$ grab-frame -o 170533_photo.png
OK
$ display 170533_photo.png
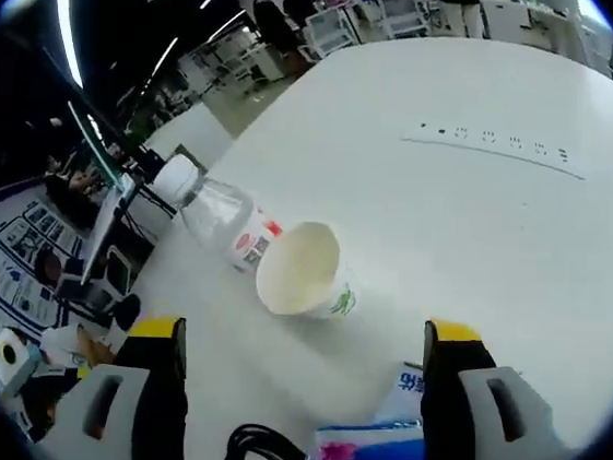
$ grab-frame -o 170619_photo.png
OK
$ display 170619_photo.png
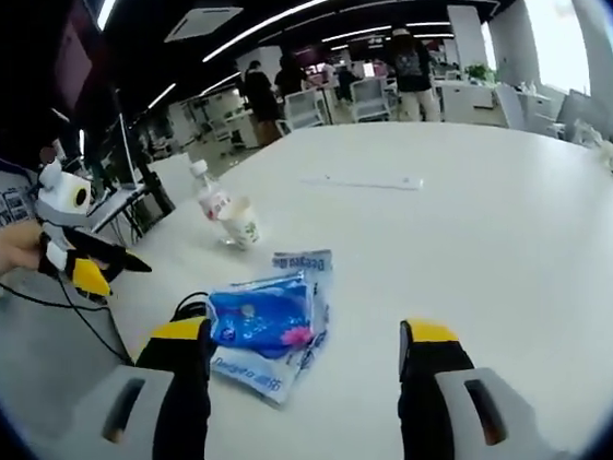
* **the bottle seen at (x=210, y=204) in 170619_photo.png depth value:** 40.7 centimetres
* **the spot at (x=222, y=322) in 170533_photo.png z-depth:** 27.0 centimetres
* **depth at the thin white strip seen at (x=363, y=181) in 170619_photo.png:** 52.8 centimetres
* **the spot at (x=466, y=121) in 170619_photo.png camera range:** 216.1 centimetres
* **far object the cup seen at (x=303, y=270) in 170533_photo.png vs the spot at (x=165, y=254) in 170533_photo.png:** the spot at (x=165, y=254) in 170533_photo.png
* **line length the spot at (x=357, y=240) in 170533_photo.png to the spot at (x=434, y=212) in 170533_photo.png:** 9.0 centimetres
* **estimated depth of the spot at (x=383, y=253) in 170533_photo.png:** 22.5 centimetres
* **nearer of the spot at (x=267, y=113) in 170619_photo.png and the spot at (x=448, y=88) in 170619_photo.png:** the spot at (x=448, y=88) in 170619_photo.png
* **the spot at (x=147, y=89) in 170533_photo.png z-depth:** 331.9 centimetres
